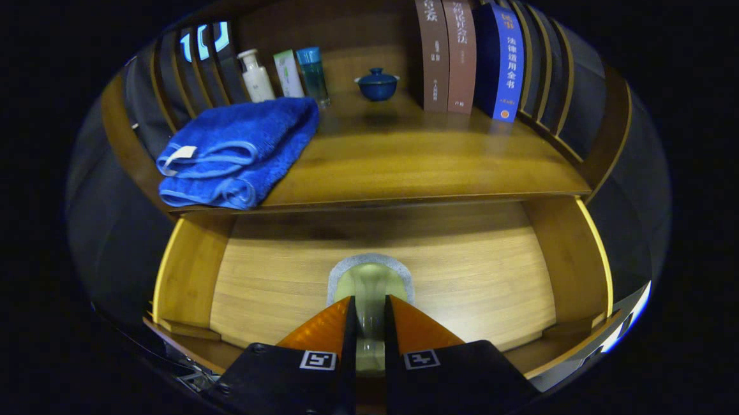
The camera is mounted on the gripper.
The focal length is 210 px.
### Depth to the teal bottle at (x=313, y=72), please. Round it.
~10 in

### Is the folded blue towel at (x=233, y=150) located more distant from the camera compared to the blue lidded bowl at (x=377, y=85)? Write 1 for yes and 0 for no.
0

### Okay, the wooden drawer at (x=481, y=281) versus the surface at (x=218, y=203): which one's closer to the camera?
The surface at (x=218, y=203)

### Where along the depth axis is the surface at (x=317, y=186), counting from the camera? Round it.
~7 in

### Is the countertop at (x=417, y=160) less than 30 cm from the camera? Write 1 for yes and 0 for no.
1

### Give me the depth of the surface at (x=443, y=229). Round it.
~10 in

